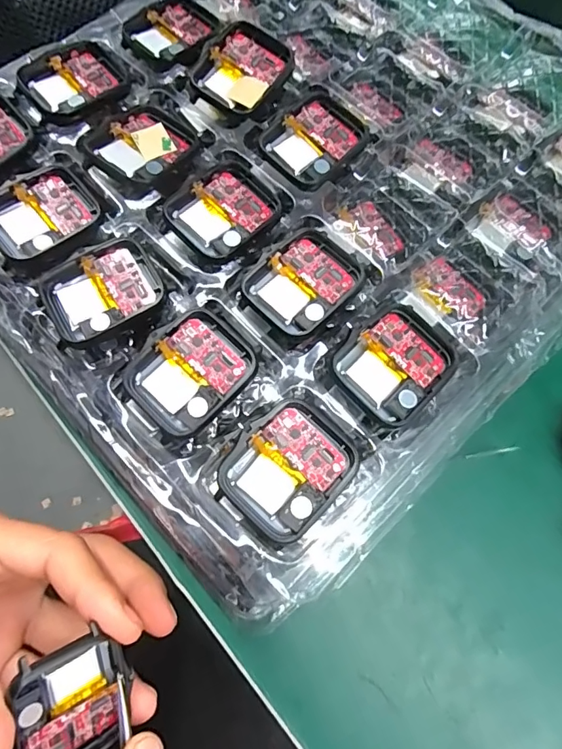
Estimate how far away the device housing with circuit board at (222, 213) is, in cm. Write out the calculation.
Edge pixels: (255, 178), (189, 245)
True size ≈ 4.0 cm
Size in pixels = √((255 − 189)² + (245 − 178)²) = 94 px
Focal length ≈ 460 px
Depth = focal length × true size ÷ size in pixels = 460 × 4.0 ÷ 94 = 19.6 cm
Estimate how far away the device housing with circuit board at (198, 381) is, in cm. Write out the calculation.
Edge pixels: (233, 328), (147, 415)
True size ≈ 4.6 cm
Size in pixels = √((233 − 147)² + (415 − 328)²) = 122 px
Depth = focal length × true size ÷ size in pixels = 460 × 4.6 ÷ 122 = 17.3 cm
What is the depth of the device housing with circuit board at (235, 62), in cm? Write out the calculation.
Edge pixels: (265, 32), (217, 109)
True size ≈ 4.3 cm
Size in pixels = √((265 − 217)² + (109 − 32)²) = 91 px
Depth = focal length × true size ÷ size in pixels = 460 × 4.3 ÷ 91 = 21.7 cm
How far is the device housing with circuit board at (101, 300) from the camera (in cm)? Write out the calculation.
Edge pixels: (51, 319), (153, 265)
True size ≈ 4.5 cm
Size in pixels = √((153 − 51)² + (319 − 265)²) = 115 px
Depth = focal length × true size ÷ size in pixels = 460 × 4.5 ÷ 115 = 18.0 cm
